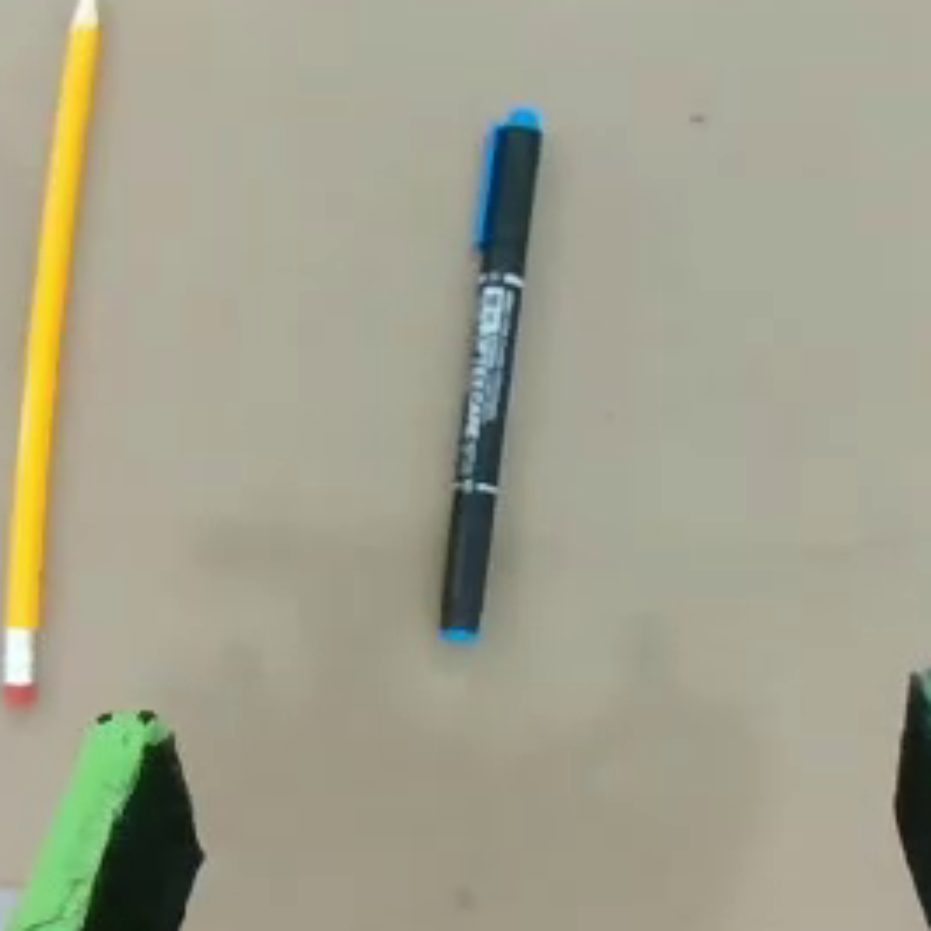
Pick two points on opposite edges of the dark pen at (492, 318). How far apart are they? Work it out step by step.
Real span ≈ 13.0 cm
Edges: (452, 639), (518, 111)
Span in pixels = √((518 − 452)² + (639 − 111)²) = 532 px
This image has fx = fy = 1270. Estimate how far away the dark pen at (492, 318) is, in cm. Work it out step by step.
Distance = focal length × real span / span in pixels = 1270 × 13.0 / 532 = 31.0 cm
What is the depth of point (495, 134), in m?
0.314
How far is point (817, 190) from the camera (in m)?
0.333
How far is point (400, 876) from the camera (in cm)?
28.3
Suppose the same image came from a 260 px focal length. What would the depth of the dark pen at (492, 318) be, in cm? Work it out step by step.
Distance = focal length × real span / span in pixels = 260 × 13.0 / 532 = 6.4 cm
